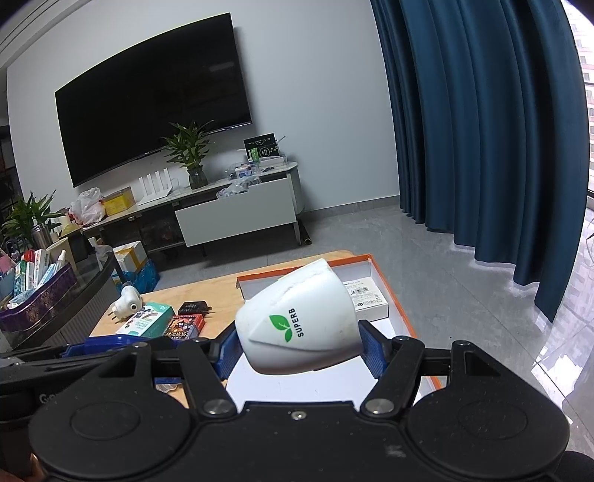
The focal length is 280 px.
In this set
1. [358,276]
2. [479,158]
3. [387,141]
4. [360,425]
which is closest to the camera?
[360,425]

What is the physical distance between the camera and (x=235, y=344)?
116 millimetres

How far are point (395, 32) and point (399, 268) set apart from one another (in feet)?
4.275

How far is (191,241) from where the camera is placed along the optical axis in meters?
1.383

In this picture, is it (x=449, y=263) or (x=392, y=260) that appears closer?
(x=449, y=263)

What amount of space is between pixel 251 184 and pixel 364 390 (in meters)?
1.268

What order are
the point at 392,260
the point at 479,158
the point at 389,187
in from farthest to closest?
1. the point at 389,187
2. the point at 392,260
3. the point at 479,158

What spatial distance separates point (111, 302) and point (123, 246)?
0.801m

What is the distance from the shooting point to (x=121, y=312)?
47.1cm

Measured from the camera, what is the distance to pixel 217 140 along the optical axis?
1591 millimetres

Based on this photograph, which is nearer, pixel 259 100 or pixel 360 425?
pixel 360 425

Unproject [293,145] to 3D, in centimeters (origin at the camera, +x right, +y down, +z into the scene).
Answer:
(-3.6, -73.6, 165.9)

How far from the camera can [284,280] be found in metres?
0.127

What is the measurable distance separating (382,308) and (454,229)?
1.146 m

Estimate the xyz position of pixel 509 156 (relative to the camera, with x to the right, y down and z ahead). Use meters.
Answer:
(0.814, -0.407, 0.783)

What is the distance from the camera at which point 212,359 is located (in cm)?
9.3

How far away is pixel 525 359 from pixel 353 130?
1.582 meters

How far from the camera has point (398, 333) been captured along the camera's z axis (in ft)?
1.079

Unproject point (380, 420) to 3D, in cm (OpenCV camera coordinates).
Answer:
(1.8, 3.6, 5.3)

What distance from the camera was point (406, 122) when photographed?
4.520ft

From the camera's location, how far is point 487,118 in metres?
0.775

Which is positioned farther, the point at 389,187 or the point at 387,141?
the point at 389,187

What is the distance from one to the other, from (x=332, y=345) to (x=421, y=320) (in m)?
0.894
